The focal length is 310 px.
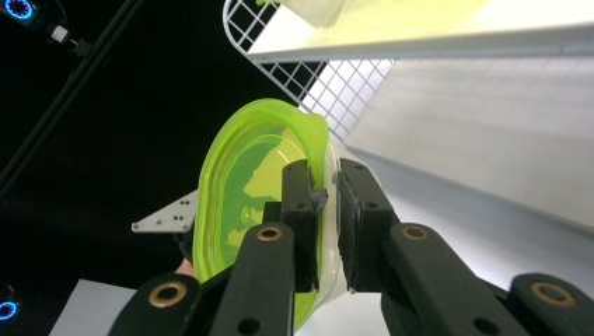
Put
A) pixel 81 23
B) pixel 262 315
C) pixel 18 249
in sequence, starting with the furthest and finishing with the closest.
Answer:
pixel 18 249 → pixel 81 23 → pixel 262 315

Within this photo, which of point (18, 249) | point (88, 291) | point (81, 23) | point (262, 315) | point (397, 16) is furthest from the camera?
point (88, 291)

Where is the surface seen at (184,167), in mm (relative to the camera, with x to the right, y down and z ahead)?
(-460, -1, 1249)

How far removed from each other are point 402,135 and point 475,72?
10.4 cm

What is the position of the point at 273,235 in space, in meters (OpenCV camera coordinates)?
(-0.006, 0.017, 0.077)

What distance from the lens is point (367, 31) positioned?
18.3 cm

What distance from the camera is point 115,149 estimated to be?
109.5 cm

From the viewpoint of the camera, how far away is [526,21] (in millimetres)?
109

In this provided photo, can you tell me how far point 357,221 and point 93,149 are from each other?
121.9 centimetres

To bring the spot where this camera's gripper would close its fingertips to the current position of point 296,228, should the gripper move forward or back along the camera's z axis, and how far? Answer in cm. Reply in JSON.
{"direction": "back", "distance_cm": 3.1}

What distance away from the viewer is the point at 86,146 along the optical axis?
1.043 m

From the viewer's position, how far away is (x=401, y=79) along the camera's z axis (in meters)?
0.428

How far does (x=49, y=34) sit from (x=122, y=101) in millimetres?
264

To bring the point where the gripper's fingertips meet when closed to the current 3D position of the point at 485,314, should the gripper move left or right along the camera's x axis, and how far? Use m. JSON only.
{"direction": "right", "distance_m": 0.022}

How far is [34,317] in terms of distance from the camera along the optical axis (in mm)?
1143

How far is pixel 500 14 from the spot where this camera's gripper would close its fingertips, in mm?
98

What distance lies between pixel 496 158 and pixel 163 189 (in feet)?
3.921

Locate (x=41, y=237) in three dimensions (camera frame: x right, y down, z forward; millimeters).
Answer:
(-901, 247, 1067)

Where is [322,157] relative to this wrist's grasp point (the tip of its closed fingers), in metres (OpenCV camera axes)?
(0.002, -0.011, 0.011)

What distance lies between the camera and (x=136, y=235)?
1.228 metres

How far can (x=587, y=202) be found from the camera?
0.721 ft

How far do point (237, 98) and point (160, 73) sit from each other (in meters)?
0.306

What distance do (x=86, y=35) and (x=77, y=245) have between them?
2.457 ft

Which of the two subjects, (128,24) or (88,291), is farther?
(88,291)

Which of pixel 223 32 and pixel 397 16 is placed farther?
pixel 223 32

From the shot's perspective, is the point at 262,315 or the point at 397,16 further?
the point at 397,16

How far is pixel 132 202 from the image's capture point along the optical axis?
117.8 cm
